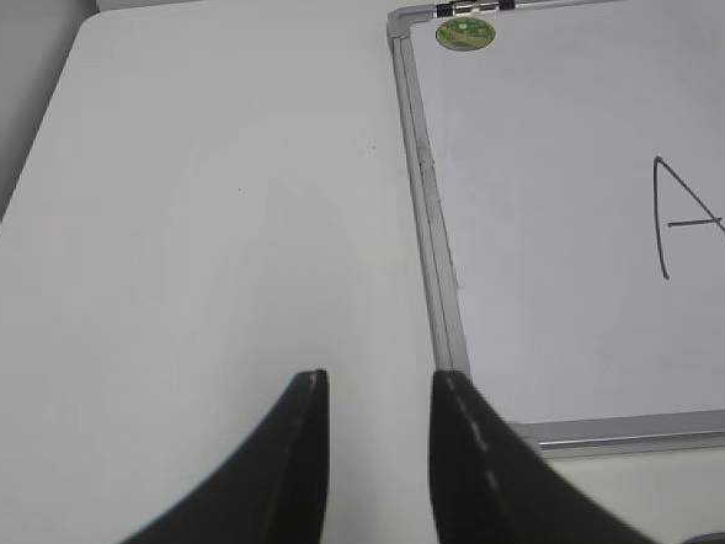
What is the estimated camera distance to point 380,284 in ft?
1.34

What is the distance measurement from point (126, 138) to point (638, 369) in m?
0.43

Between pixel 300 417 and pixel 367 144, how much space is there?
0.42m

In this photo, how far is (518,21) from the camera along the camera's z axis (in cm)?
57.4

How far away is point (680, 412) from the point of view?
1.112 ft

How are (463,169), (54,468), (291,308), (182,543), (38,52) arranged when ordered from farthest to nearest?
(38,52) → (463,169) → (291,308) → (54,468) → (182,543)

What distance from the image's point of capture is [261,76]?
559 mm

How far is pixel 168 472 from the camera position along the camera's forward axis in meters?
0.34

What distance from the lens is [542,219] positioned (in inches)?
16.82

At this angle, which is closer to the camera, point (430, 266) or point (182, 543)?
point (182, 543)

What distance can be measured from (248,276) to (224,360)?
0.07 meters

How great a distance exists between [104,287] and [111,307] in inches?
0.76

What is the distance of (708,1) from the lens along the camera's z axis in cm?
56.9

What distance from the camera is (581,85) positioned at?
1.676ft

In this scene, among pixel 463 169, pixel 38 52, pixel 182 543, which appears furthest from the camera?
pixel 38 52

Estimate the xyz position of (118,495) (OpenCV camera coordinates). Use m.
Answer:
(-0.134, 0.122, 0.337)

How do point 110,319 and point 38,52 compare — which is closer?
point 110,319

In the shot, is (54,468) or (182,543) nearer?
(182,543)

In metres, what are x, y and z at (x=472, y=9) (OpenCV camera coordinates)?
(0.107, -0.256, 0.587)

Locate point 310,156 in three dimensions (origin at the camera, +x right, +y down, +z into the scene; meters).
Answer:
(-0.042, -0.094, 0.490)

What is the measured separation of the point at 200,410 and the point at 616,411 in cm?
23.8

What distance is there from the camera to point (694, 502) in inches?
12.41

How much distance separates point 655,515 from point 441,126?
31.4 centimetres
